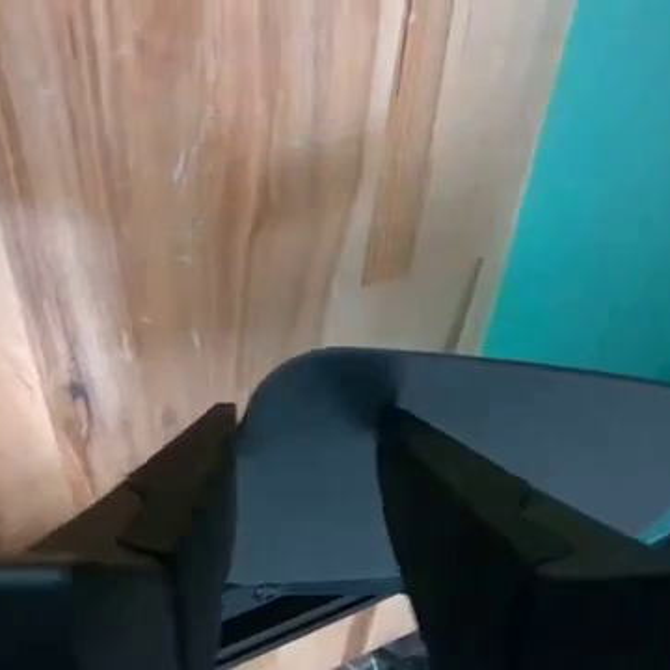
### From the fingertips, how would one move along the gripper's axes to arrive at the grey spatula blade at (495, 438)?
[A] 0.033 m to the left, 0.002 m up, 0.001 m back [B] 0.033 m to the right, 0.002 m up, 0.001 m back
B

